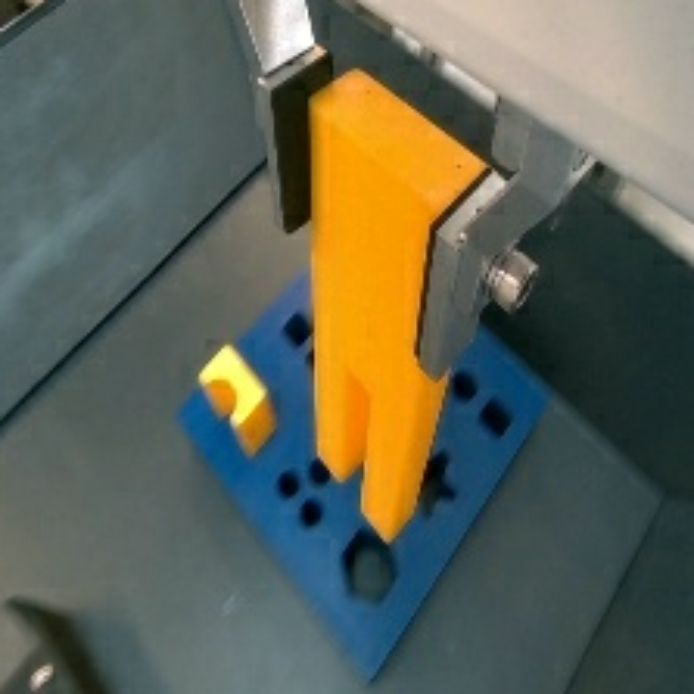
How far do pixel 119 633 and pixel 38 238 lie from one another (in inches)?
11.73

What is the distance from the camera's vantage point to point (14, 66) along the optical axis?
46.8 cm

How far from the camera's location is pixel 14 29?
1.542 feet

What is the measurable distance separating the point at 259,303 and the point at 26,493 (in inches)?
10.25

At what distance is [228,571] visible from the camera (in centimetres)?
41.7

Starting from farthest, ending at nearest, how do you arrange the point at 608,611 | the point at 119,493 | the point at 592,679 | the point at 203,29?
the point at 203,29 > the point at 119,493 > the point at 608,611 > the point at 592,679

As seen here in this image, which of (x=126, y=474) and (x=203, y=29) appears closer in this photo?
(x=126, y=474)

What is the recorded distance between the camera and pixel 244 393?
369 millimetres

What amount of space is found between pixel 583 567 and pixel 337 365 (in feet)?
1.068

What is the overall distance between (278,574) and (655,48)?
407 mm

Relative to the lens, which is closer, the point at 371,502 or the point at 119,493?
the point at 371,502

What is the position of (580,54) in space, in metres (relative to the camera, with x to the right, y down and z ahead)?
(0.033, -0.031, 0.069)

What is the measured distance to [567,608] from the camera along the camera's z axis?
15.54 inches

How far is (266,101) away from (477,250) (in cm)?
6.6

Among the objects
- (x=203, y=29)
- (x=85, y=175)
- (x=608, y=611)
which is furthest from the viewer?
(x=203, y=29)

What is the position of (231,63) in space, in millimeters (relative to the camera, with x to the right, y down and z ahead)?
(-133, -246, 565)

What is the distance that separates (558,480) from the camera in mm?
434

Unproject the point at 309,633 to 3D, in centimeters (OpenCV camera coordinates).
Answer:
(-3.1, 17.8, 39.6)

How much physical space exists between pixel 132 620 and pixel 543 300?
41.5 centimetres

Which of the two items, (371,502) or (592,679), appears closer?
(371,502)

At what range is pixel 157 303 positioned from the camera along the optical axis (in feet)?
1.720

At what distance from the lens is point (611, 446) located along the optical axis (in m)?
0.442

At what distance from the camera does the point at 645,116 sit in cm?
6.5
